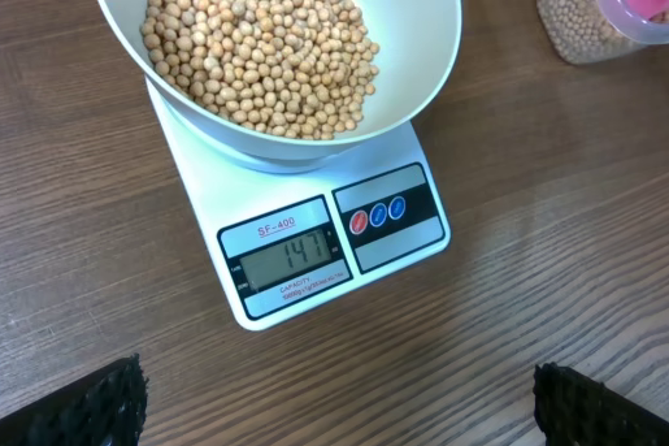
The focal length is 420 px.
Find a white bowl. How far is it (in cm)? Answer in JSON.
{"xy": [415, 26], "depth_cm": 23.9}
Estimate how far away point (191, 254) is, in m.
0.25
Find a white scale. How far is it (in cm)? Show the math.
Position in the image: (313, 232)
Edges: (194, 210), (411, 128)
Span in the image = sqrt((411 - 194)^2 + (210 - 128)^2) = 232 px
Physical span ≈ 14.9 cm
Depth = focal length * physical span / span in the image = 420 * 14.9 / 232 = 27.0 cm
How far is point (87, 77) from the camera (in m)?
0.25
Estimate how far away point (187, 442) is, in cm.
23.2
